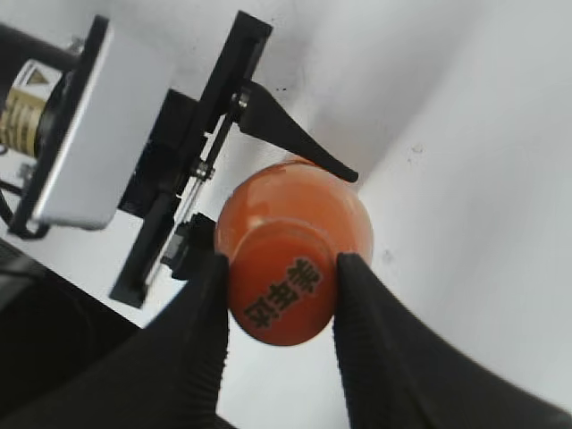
Work out whether, in its camera frame, the gripper shifts up or down to point straight at the bottle. Use a full sentence. Answer: For the fingers to point right at the bottle, the wrist-cam view says move up.
